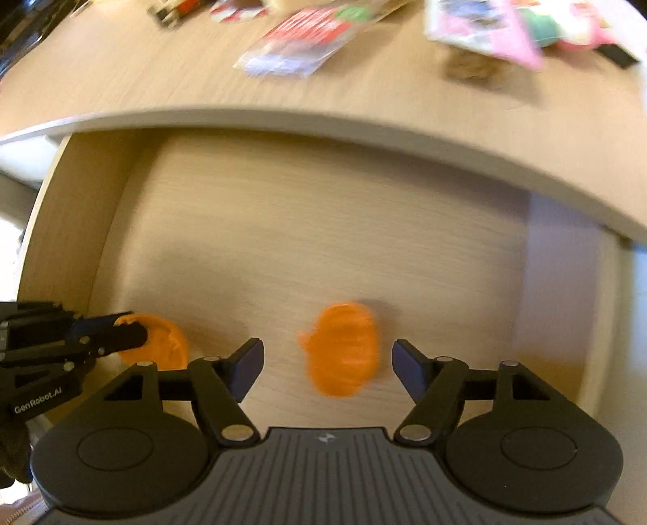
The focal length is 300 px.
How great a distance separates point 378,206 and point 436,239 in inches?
2.02

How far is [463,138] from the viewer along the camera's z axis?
4.69 inches

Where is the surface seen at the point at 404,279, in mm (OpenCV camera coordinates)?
(58, -5, 215)

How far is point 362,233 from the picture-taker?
0.222 meters

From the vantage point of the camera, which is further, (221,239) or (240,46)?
(221,239)

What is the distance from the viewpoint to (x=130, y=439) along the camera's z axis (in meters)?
0.049

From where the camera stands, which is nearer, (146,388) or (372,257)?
(146,388)

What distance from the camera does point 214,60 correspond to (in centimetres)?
14.1

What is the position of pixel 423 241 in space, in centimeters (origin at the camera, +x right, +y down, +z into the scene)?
(7.4, -3.3, 21.7)

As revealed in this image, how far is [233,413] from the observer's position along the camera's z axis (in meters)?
0.066

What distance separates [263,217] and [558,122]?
0.222 meters

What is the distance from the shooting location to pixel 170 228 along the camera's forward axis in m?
0.237

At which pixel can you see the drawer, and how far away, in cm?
(282, 225), 22.9 cm

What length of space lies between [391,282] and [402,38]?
17.0 cm

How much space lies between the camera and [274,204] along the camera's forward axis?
23.2cm

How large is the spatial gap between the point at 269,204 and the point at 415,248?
11.9cm

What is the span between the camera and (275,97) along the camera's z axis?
0.427ft

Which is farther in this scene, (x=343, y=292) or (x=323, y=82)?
(x=343, y=292)
